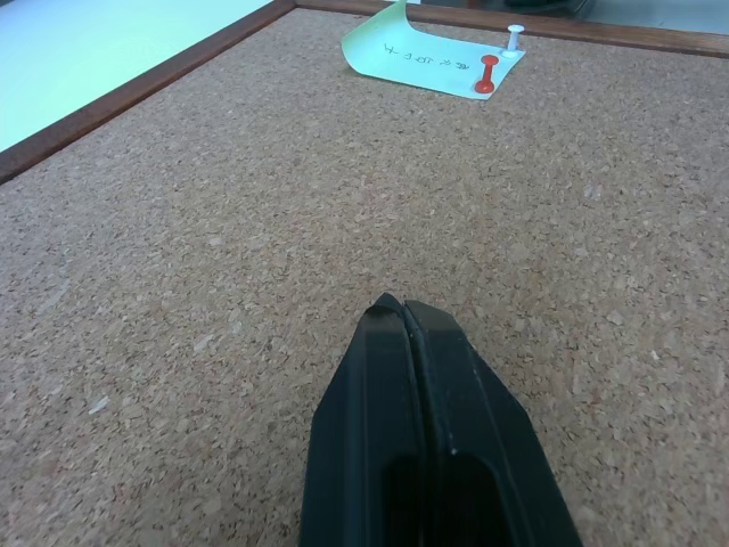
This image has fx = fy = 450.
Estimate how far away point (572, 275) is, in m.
0.115
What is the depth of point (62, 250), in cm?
13.8
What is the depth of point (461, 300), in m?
0.112
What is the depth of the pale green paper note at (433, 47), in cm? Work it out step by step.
Real span ≈ 7.6 cm
Opposite edges: (353, 29), (514, 65)
Apparent span = √((514 - 353)² + (65 - 29)²) = 165 px
Depth = focal length · real span / apparent span = 450 · 7.6 / 165 = 20.7 cm
